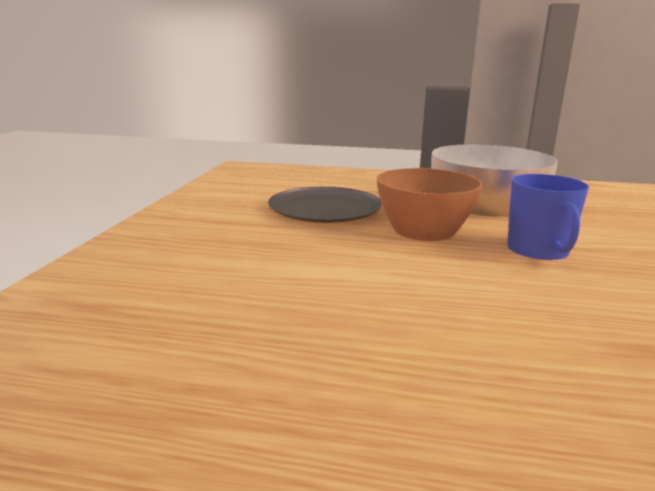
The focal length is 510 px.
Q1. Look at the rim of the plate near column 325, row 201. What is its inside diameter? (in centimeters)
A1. Approx. 18.7 centimetres

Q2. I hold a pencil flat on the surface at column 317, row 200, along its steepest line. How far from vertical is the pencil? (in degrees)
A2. Approx. 90°

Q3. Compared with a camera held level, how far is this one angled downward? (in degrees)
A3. Approx. 22°

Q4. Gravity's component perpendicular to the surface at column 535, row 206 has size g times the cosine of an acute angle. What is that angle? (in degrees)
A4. Approx. 86°

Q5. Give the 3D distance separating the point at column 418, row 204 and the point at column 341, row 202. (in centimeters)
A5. Approx. 22.6 centimetres

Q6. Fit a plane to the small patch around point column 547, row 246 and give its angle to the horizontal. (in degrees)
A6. Approx. 85°

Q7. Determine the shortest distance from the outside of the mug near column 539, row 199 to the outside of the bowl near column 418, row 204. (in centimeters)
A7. Approx. 3.8 centimetres

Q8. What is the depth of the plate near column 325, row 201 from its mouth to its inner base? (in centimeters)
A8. Approx. 1.1 centimetres

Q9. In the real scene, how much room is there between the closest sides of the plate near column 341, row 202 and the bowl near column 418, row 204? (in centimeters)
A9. Approx. 2.7 centimetres

